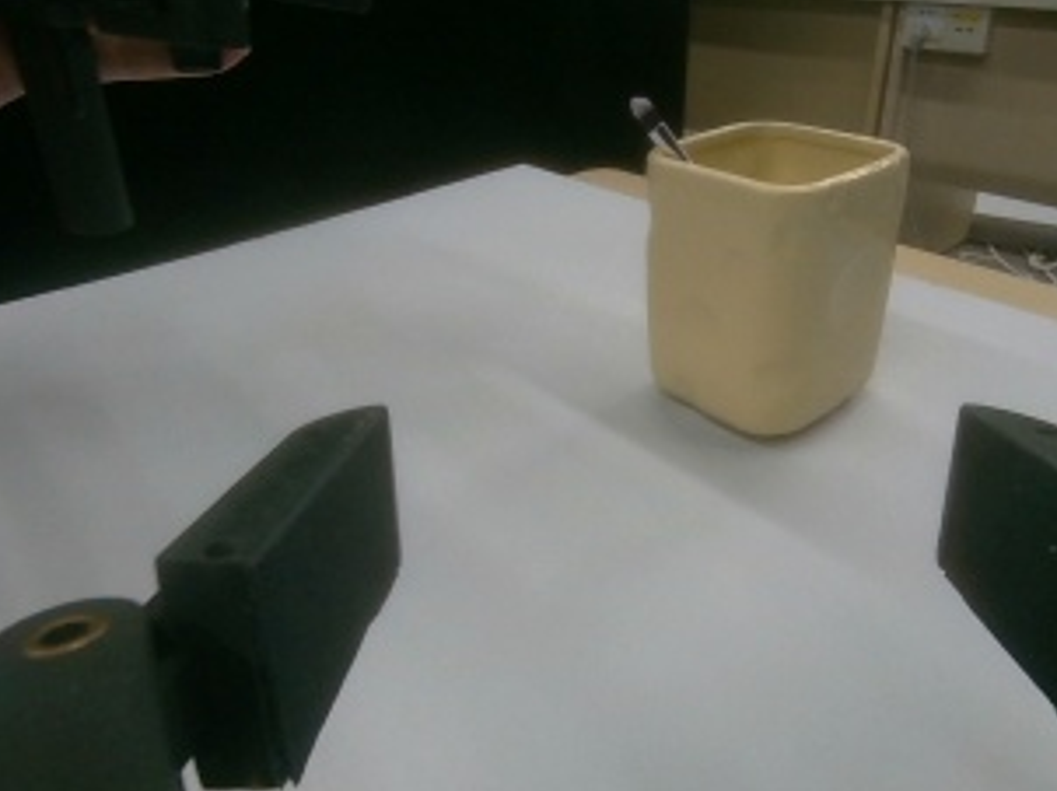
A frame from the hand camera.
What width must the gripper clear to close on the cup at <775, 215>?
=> Approx. 3.8 inches.
